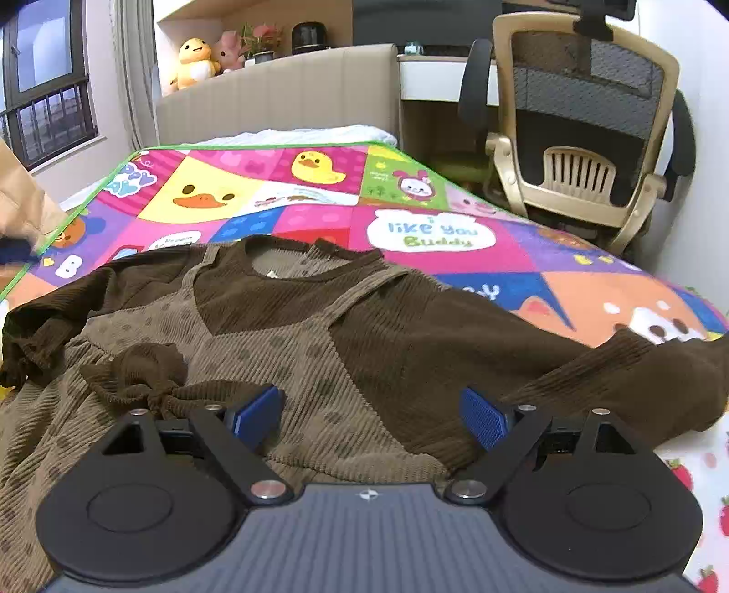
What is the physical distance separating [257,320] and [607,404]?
8.98 inches

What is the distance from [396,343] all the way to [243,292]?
0.12 metres

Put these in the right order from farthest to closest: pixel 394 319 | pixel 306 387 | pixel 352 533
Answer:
pixel 394 319 → pixel 306 387 → pixel 352 533

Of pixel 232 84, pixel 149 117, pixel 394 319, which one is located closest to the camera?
pixel 394 319

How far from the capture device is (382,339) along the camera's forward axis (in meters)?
0.20

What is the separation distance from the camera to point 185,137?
57.17 inches

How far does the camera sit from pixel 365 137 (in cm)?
96.0

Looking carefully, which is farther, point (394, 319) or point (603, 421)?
point (394, 319)

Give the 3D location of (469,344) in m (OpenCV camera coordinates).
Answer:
(0.059, 0.020, 0.196)

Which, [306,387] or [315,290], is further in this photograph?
[315,290]

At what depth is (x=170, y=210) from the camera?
488 mm

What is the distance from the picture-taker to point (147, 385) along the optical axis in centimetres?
17.5

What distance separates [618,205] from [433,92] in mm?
740

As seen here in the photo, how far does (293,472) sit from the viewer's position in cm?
14.7

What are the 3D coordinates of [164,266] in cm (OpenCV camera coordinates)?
(-21.9, -4.7, 31.1)

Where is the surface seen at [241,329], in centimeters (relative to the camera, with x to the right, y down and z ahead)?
(-8.7, 1.2, 21.7)

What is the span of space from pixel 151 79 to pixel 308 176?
2.38 m

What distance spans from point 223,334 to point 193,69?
2.08m

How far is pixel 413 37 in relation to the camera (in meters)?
1.15

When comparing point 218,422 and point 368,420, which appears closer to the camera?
point 218,422

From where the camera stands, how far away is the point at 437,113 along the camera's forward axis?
1208 millimetres

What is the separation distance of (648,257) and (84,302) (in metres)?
1.21

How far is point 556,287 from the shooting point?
27.7 centimetres
